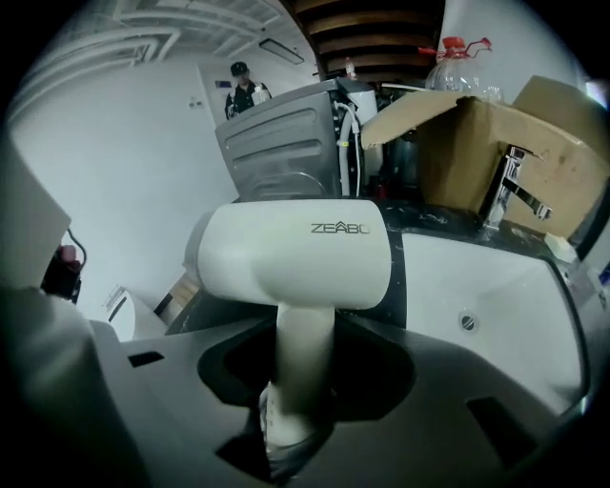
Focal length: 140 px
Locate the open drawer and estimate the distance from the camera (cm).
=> not in view
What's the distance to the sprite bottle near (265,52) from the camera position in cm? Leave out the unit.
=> sprite bottle not visible
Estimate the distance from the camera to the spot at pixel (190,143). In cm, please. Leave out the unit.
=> 125.6
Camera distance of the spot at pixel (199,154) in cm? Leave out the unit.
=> 141.9
